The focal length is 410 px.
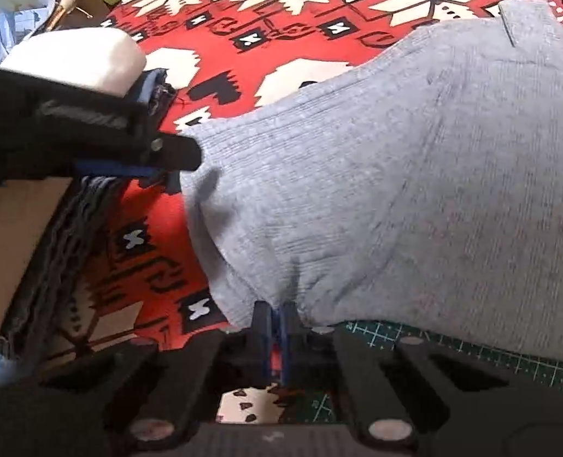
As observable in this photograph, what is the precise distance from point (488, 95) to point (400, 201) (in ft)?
0.307

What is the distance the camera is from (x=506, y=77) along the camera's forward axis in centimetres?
22.0

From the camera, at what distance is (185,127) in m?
0.278

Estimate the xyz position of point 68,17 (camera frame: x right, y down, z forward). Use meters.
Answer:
(-0.795, -0.781, 1.216)

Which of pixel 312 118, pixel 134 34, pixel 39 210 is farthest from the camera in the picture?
pixel 134 34

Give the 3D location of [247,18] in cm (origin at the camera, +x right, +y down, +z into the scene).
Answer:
(-2.9, -18.1, 31.7)

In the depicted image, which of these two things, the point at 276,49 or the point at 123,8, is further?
the point at 123,8

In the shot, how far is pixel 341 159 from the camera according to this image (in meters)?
0.233

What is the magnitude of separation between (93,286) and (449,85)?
0.844 feet

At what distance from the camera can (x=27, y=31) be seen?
1171 mm

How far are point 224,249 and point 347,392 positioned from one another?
154 mm

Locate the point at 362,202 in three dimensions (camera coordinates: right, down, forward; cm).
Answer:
(4.4, -1.4, 21.7)

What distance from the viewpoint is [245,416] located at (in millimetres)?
183

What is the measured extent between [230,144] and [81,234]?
11.1 centimetres

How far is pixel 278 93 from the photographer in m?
0.272

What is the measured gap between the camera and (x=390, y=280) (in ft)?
0.639

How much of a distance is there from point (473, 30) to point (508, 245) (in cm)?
16.4

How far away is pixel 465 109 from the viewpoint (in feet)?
0.722

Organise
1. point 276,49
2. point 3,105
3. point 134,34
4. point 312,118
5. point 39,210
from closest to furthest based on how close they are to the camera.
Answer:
point 3,105, point 39,210, point 312,118, point 276,49, point 134,34

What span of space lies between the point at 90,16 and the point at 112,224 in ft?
4.798

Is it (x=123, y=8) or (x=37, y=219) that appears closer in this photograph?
(x=37, y=219)

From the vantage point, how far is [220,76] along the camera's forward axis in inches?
11.62
